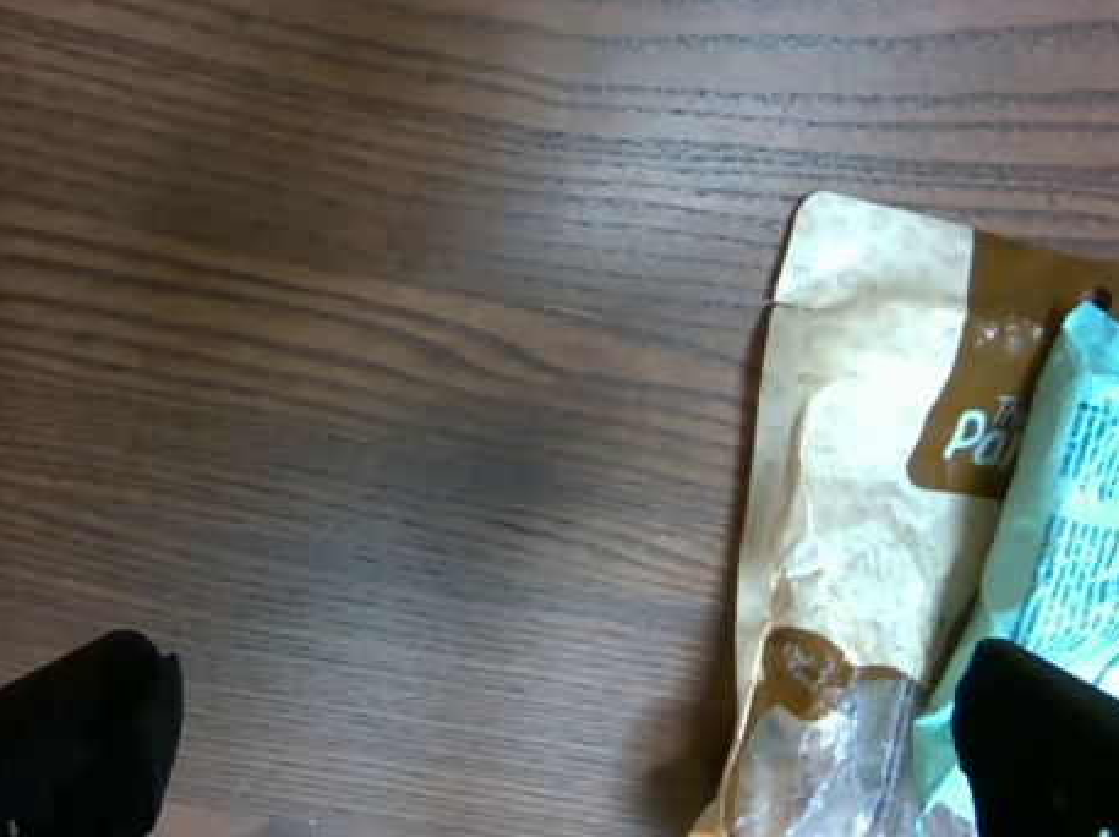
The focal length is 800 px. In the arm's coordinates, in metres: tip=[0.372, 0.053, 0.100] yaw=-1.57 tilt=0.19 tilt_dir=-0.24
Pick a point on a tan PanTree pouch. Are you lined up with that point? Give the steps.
Tan PanTree pouch: at (921, 307)
Going straight down, the gripper lands at: (522, 418)
Offset right in the picture: about 0.095 m
Offset up in the picture: about 0.030 m
Picture right, in the arm's axes = (cos(yaw), sin(yaw)) = (cos(-1.57), sin(-1.57)) = (0.001, -1.000)
Picture up, in the arm's axes = (-sin(yaw), cos(yaw)) = (1.000, 0.001)
Move = offset right * picture right + offset up * picture up = 0.095 * (0.001, -1.000) + 0.030 * (1.000, 0.001) = (0.030, -0.095) m
Target = tip + move = (0.372, 0.053) + (0.030, -0.095) = (0.402, -0.042) m
Length of the move = sqrt(0.030^2 + (-0.095)^2) = 0.100 m
Lined up (within 0.02 m)? 0.100 >= 0.02, so no
